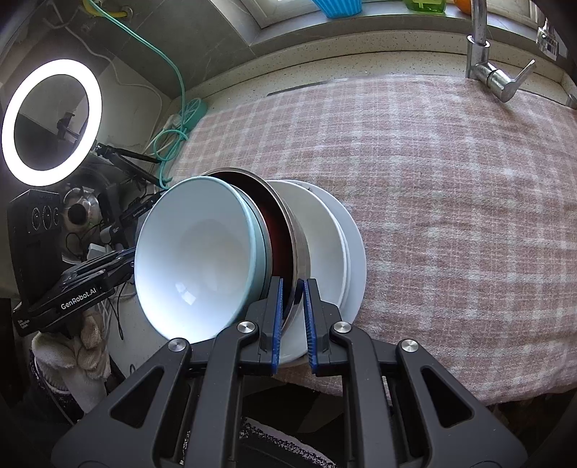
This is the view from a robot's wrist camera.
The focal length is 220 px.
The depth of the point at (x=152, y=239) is 6.0 in.
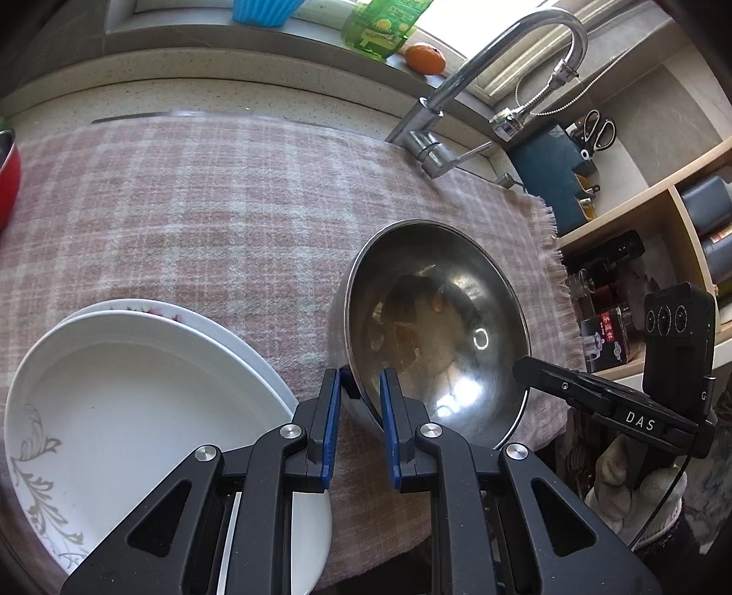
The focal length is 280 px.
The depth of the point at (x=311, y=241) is 8.4 in.
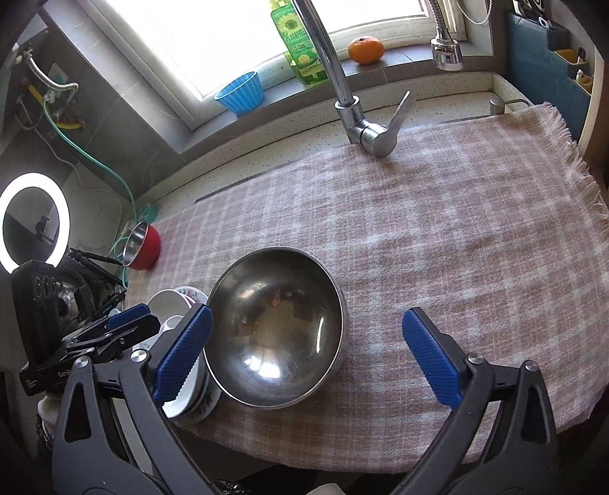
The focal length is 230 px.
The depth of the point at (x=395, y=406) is 6.6 in.
